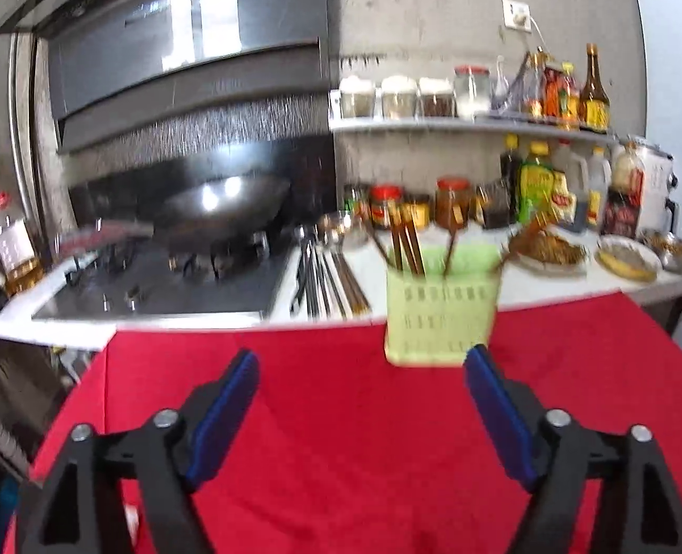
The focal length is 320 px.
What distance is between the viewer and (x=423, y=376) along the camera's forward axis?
1.272ft

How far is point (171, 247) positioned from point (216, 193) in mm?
269

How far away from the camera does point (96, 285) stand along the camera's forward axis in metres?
0.67

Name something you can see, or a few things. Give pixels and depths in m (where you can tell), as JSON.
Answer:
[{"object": "cloth", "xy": [362, 442], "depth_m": 0.312}, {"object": "wok", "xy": [226, 209]}]

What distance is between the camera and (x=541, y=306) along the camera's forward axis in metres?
0.48

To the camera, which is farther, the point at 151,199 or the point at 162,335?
the point at 151,199

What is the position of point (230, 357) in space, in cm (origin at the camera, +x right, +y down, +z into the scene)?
(-16.3, 11.8, 44.4)

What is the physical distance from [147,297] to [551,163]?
3.547ft

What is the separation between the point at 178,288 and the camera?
2.066ft

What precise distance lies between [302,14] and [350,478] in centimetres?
86.5

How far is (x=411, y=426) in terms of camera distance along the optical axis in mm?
324

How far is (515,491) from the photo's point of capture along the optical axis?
229mm

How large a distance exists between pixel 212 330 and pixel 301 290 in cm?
18.2

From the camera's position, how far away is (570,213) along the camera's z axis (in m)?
0.73

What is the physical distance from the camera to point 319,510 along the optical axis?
0.24 metres

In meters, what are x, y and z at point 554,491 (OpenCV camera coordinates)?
(0.044, 0.046, 0.046)

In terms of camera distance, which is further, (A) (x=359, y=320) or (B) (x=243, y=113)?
(B) (x=243, y=113)

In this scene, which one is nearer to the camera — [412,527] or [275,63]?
[412,527]
